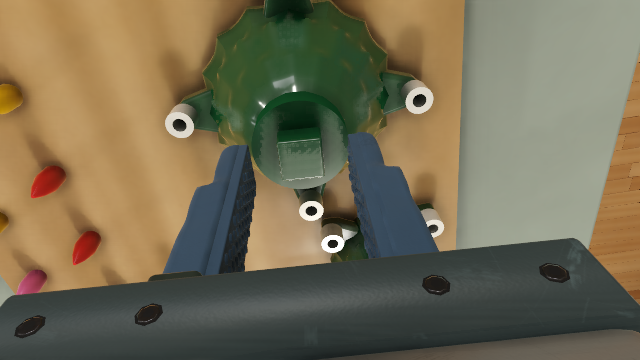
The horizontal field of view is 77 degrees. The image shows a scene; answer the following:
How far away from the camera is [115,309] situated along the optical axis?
0.237 ft

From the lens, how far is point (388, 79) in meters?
0.214

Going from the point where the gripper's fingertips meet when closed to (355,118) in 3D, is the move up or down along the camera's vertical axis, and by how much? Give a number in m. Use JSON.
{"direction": "up", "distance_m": 0.021}

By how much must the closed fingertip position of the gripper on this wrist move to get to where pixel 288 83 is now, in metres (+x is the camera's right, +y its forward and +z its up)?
(-0.006, 0.011, 0.034)

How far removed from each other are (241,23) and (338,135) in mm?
79

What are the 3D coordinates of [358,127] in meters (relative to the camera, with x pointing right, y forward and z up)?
(0.018, 0.191, 0.025)

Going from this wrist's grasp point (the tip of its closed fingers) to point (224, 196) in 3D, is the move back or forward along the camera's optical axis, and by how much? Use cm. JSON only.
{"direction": "back", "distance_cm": 3.9}

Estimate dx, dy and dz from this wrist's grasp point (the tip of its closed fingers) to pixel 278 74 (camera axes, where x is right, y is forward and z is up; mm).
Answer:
(-10, 13, 38)

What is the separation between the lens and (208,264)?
0.100 meters

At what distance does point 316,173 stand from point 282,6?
0.086 m

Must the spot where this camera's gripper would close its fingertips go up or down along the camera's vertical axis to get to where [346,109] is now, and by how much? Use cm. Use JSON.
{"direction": "up", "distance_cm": 2.4}

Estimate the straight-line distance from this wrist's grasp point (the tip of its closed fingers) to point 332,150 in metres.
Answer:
0.018

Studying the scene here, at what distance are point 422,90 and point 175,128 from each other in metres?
0.128

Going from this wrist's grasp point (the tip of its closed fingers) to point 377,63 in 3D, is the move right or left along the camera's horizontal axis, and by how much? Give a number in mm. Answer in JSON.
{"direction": "right", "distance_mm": 37}

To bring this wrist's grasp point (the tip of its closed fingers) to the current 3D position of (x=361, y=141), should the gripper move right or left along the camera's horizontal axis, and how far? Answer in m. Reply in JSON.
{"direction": "right", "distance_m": 0.023}

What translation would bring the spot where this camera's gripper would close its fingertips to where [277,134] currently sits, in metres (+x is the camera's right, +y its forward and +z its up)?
(-0.010, 0.003, 0.011)

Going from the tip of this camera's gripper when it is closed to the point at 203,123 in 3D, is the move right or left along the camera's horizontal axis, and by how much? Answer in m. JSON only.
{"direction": "left", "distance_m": 0.056}

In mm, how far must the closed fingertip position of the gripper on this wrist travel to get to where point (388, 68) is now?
92

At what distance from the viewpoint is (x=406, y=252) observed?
0.096 meters

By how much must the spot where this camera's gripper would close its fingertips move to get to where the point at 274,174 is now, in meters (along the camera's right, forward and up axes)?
(-0.012, 0.016, -0.005)
